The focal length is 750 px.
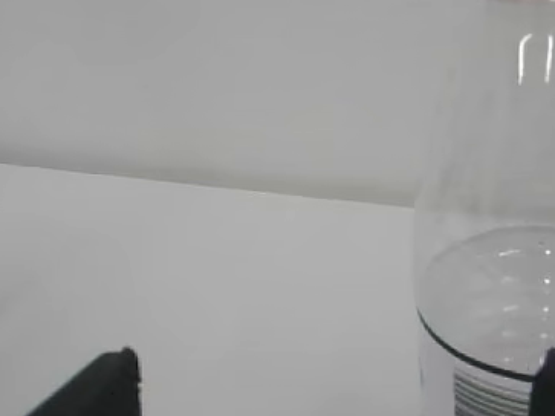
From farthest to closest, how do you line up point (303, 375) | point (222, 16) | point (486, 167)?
point (222, 16) > point (303, 375) > point (486, 167)

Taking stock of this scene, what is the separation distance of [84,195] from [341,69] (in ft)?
0.67

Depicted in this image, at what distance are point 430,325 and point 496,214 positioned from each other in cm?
3.0

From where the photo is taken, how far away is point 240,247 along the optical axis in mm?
449

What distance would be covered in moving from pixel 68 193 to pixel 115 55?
10.3 centimetres

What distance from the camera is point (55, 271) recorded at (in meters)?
0.45

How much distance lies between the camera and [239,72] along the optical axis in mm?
490

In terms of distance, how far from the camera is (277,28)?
0.46 metres

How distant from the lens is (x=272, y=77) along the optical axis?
0.48m

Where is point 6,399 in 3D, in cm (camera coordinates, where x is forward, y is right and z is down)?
(35.7, -12.3, 8.8)

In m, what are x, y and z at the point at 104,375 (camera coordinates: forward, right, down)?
(0.108, -0.024, 0.024)

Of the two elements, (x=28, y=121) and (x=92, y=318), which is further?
(x=28, y=121)

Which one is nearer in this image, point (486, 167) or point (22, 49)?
point (486, 167)

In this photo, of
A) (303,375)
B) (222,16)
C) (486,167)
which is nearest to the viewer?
(486,167)

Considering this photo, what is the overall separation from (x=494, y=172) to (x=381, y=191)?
0.33 m

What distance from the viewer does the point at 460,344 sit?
168mm

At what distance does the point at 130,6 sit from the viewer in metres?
0.50

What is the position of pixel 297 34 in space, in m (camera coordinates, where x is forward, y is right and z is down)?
(0.461, 0.012, -0.106)

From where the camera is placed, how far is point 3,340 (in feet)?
1.31

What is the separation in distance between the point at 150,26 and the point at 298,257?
0.614 feet

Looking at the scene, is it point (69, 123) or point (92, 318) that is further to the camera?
point (69, 123)

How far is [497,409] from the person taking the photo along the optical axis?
0.549ft

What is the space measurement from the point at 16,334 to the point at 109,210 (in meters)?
0.13
